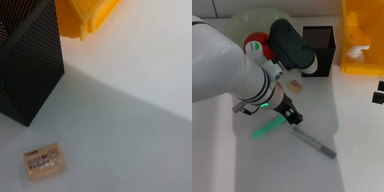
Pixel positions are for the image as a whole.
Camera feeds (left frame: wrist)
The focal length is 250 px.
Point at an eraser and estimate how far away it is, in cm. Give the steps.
Location: (44, 161)
Edge pixels: (26, 168), (63, 155)
Size in pixels = √((63 − 26)² + (168 − 155)²) = 39 px
Physical size ≈ 3.2 cm
Depth = focal length × physical size ÷ size in pixels = 250 × 3.2 ÷ 39 = 20.5 cm
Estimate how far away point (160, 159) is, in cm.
21.7
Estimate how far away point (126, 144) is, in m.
0.226
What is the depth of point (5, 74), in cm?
16.6
